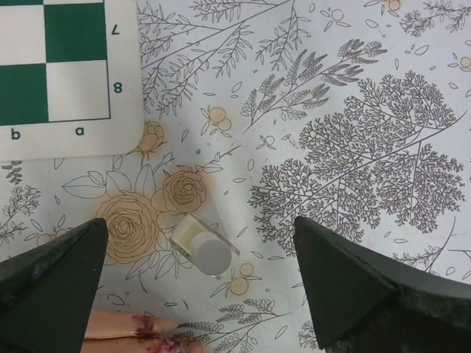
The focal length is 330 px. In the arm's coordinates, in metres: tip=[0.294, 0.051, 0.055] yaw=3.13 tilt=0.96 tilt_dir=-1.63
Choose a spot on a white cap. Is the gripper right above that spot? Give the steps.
White cap: pixel (210, 249)
Spot straight below the gripper: (196, 223)
Gap right in the picture ≈ 0.007 m
Gap up in the picture ≈ -0.014 m
Picture right, in the arm's axes = (cos(yaw), sin(yaw)) = (cos(3.13), sin(3.13)) = (-1.000, 0.012)
Picture up, in the arm's axes = (-sin(yaw), cos(yaw)) = (-0.012, -1.000)
Move = gap right * picture right + gap up * picture up = 0.007 * (-1.000, 0.012) + (-0.014) * (-0.012, -1.000) = (-0.007, 0.014) m
Goal = tip + move = (0.294, 0.051) + (-0.007, 0.014) = (0.287, 0.065) m
Length of the move = sqrt((-0.007)^2 + 0.014^2) = 0.016 m
Lined up (within 0.02 m)? 0.016 < 0.02, so yes
